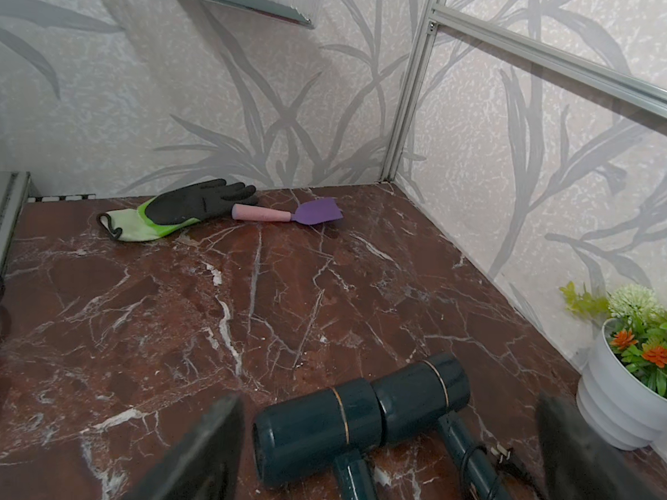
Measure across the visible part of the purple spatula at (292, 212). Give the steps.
True span ≈ 19.6 cm
Edge pixels: (233, 217), (339, 209)
Span in pixels = √((339 - 233)² + (217 - 209)²) = 106 px
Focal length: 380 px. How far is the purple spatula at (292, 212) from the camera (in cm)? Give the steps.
Depth = focal length · true span / span in pixels = 380 · 19.6 / 106 = 70.3 cm
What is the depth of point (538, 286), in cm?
69.0
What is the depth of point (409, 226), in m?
0.81
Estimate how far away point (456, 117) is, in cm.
83.6
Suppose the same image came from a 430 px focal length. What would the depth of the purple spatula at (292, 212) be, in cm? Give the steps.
Depth = focal length · true span / span in pixels = 430 · 19.6 / 106 = 79.5 cm
